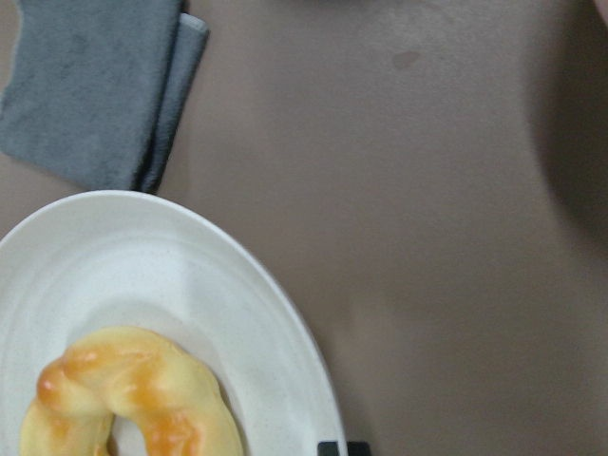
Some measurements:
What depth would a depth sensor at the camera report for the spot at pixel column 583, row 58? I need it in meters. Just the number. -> 0.190
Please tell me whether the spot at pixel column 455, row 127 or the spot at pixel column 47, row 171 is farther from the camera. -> spot at pixel column 47, row 171
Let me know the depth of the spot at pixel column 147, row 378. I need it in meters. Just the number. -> 0.174
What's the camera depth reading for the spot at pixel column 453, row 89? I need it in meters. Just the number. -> 0.206
